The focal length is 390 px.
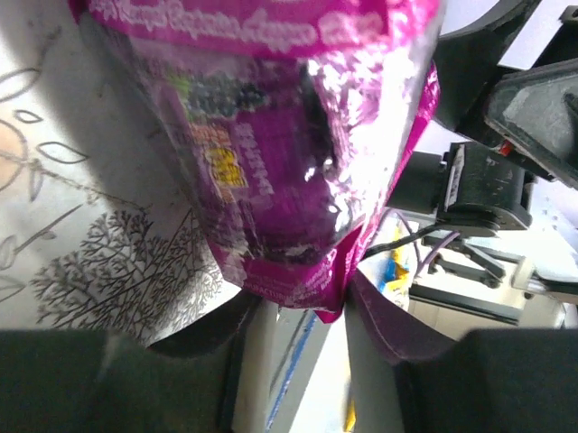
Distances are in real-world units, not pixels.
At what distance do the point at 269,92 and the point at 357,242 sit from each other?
0.048m

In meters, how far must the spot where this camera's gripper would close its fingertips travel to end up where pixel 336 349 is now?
0.260

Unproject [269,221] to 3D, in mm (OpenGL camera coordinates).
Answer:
(-4, -1, -84)

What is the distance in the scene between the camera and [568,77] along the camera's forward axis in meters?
0.139

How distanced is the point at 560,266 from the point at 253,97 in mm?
511

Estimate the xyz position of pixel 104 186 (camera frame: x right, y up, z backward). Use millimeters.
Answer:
(-43, 7, -94)

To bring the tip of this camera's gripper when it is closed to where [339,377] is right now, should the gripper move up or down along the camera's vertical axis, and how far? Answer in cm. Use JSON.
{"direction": "down", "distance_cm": 15.7}

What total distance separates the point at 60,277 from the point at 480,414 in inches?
3.37

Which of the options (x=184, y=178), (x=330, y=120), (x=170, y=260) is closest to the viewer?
(x=330, y=120)

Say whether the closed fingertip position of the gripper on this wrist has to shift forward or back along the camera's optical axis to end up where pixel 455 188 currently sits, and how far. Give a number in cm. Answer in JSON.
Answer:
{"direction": "forward", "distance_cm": 19.6}

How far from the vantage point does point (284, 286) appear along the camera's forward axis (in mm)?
101

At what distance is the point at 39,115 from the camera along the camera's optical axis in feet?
0.251

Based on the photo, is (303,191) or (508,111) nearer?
(303,191)

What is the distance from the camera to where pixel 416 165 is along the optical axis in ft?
1.218

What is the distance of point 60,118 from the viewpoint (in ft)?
0.264

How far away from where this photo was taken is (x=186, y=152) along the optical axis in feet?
0.255

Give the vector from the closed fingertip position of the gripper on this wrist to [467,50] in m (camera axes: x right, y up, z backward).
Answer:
(0.098, 0.121, -0.077)

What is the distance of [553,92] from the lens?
0.141m

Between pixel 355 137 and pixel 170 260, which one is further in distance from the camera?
pixel 170 260

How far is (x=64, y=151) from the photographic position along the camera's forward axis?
8.3cm

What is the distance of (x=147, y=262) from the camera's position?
113mm

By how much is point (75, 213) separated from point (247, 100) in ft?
0.163

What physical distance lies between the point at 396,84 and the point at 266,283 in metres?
0.059

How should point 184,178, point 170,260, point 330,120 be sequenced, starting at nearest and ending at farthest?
point 330,120, point 184,178, point 170,260

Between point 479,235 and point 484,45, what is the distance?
200 mm

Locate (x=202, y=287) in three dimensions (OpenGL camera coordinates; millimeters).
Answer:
(-31, -26, -143)
